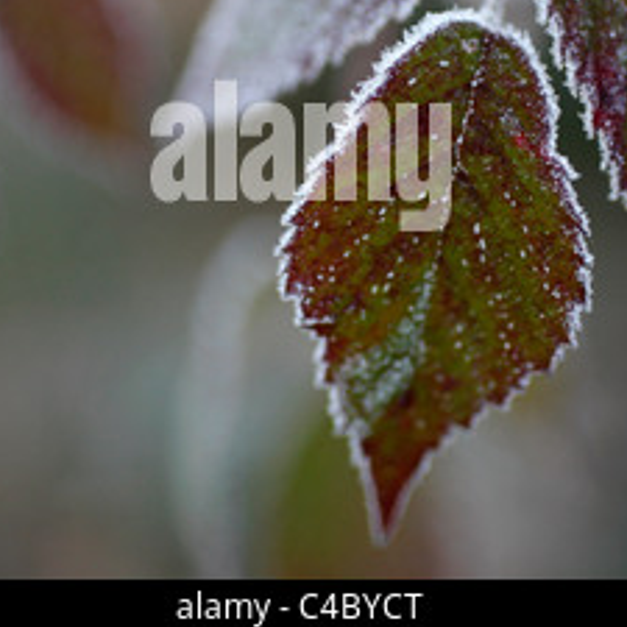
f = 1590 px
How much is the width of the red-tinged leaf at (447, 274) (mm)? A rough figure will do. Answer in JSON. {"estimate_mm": 32}
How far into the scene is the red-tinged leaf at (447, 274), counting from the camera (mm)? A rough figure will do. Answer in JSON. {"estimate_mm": 164}
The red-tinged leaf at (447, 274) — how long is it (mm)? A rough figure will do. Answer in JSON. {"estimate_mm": 53}
